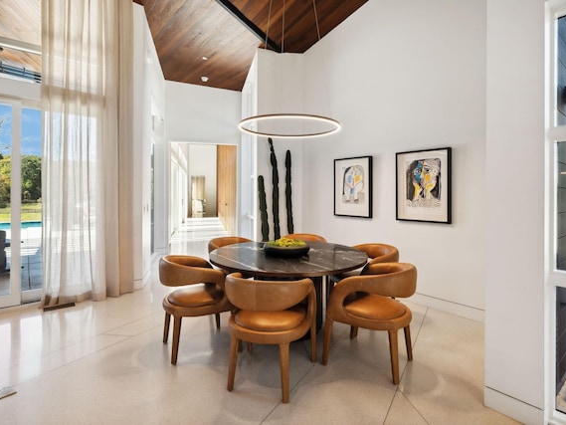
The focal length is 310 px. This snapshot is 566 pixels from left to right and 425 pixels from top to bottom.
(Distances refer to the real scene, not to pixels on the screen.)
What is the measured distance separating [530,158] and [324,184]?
3609 millimetres

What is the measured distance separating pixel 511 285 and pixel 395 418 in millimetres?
1036

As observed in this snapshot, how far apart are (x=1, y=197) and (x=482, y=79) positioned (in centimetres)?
537

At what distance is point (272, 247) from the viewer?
107 inches

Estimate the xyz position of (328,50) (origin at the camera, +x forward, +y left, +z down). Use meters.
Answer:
(5.08, -0.76, -2.69)

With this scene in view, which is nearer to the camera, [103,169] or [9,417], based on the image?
[9,417]

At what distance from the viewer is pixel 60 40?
356 cm

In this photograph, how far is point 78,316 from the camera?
336 cm

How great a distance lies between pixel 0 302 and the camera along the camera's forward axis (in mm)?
3471

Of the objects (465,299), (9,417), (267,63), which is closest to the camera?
(9,417)

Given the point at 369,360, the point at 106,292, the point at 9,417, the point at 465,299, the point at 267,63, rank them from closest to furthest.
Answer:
the point at 9,417, the point at 369,360, the point at 465,299, the point at 106,292, the point at 267,63

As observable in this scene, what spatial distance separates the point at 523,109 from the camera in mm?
1703

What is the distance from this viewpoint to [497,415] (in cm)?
183

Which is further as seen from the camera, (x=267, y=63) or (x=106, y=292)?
(x=267, y=63)

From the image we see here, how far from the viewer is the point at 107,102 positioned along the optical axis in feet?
12.6

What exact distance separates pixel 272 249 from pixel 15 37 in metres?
3.96

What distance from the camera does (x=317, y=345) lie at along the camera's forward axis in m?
2.71

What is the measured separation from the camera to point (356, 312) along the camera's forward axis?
224cm

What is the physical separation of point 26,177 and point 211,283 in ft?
9.29

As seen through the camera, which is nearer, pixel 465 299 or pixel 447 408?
pixel 447 408

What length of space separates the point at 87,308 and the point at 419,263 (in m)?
4.02

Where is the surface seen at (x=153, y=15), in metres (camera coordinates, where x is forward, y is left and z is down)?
(4.56, 1.93, -2.94)

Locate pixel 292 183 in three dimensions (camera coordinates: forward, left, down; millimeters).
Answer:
(5614, -181, -529)
